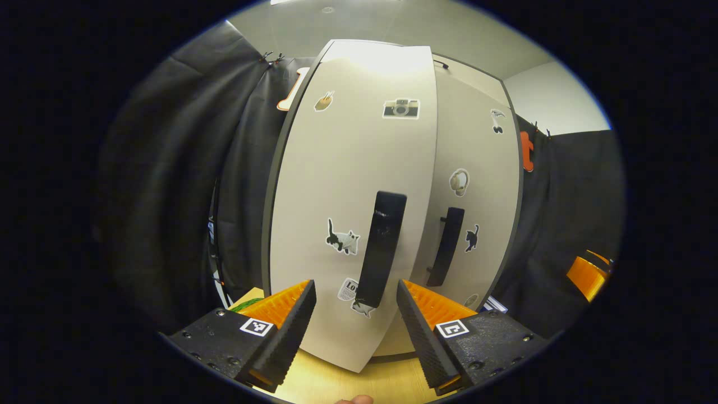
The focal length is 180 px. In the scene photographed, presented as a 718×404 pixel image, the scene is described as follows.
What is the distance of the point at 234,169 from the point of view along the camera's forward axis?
488mm

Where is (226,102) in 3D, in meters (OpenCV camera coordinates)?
(-0.447, -0.392, 0.378)

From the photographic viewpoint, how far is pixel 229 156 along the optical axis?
47.2cm

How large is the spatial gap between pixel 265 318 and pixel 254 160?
61.5 cm

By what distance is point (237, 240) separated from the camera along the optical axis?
56.1 cm

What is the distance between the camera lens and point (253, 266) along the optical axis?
2.001ft

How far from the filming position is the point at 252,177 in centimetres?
54.9

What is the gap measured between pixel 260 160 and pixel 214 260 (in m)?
0.51

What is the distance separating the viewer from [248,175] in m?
0.54

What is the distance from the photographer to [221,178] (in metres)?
0.48

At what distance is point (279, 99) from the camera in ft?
1.67

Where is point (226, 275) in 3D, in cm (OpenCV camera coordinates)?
(-55.1, 33.0, 54.0)

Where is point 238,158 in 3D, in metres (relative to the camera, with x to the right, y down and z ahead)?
(-0.408, -0.179, 0.487)

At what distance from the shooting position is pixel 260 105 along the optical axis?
47.9 cm
